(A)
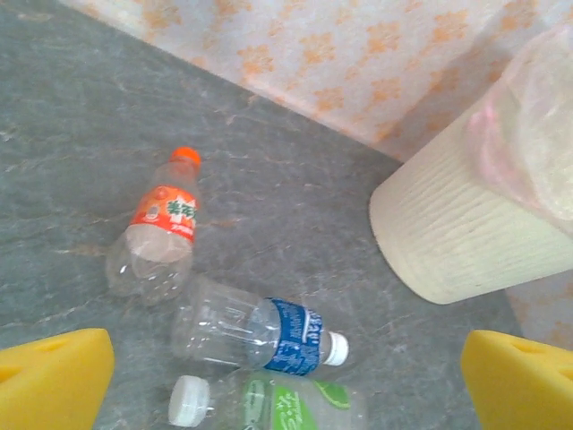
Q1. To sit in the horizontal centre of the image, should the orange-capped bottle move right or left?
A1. Right

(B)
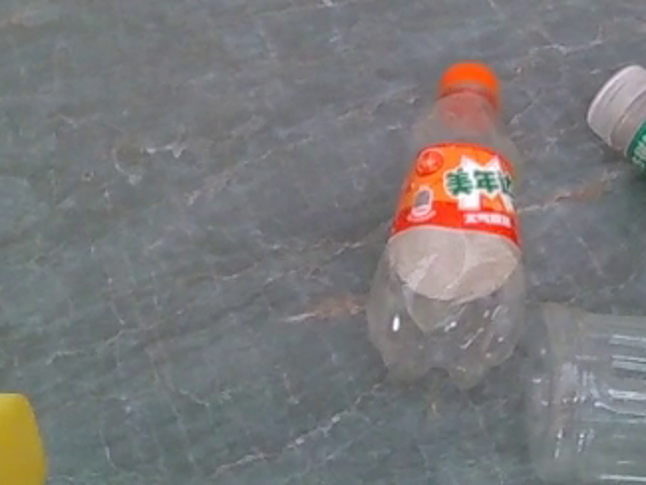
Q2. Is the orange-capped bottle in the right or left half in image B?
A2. Right

